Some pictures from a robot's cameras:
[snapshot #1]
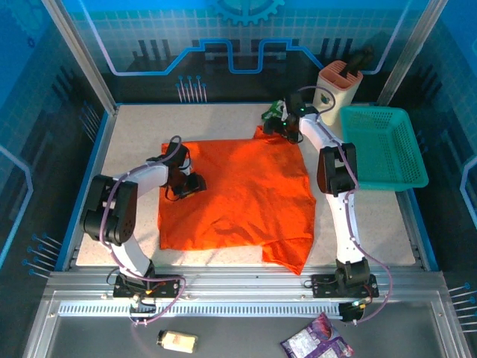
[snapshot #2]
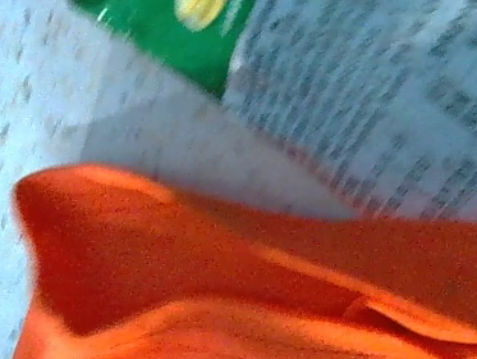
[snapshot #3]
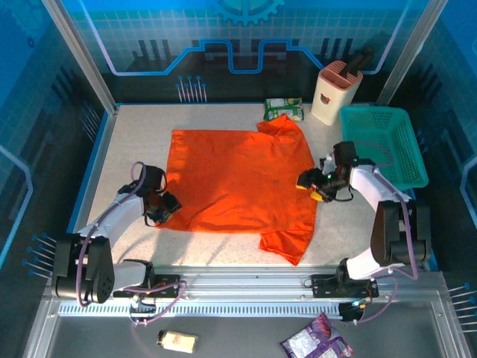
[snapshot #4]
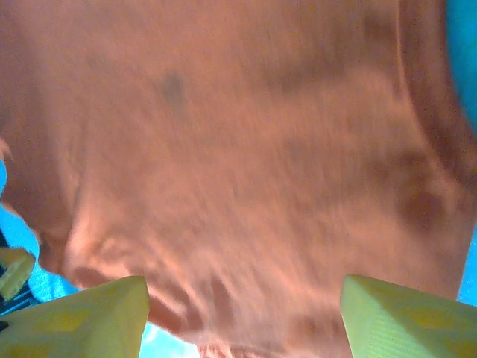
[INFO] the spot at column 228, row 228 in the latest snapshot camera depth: 195 millimeters
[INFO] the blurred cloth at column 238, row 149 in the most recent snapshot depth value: 167 millimeters
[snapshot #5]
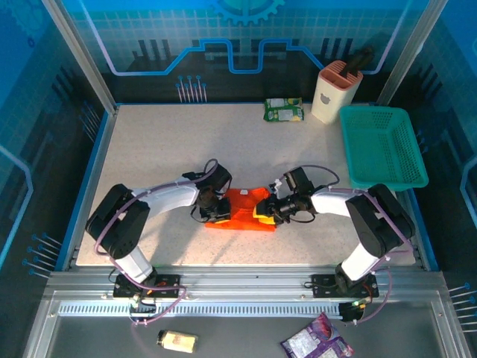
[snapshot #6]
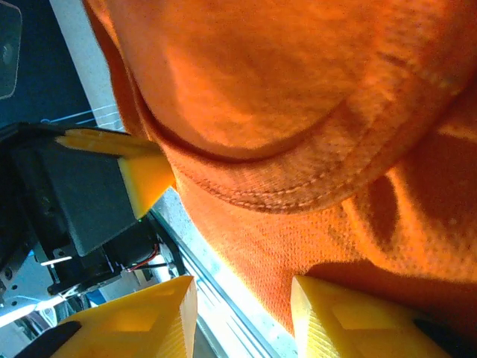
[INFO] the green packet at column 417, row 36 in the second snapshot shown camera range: 73 millimeters
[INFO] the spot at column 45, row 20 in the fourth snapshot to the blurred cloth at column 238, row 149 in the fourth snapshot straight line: 210 millimeters
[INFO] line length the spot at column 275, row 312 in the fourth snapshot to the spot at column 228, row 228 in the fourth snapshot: 66 millimeters
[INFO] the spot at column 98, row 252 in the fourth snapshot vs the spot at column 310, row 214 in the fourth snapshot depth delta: 195 millimeters
